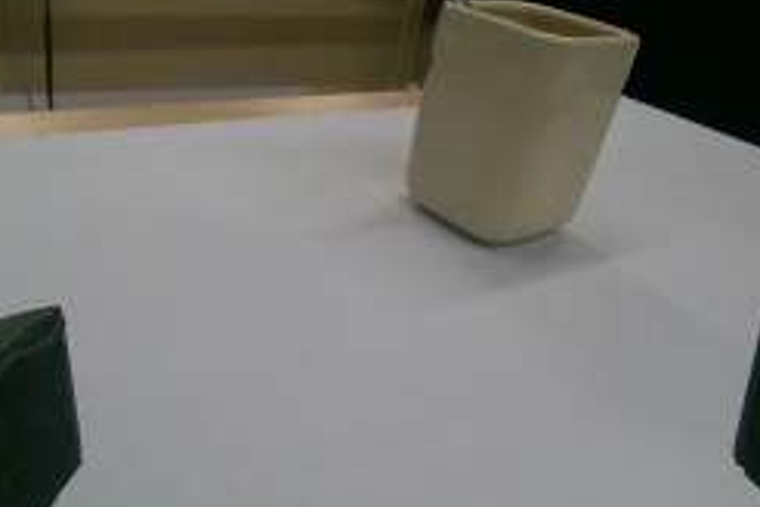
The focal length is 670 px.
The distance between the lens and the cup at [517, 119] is 32 centimetres.
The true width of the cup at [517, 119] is 10 centimetres.
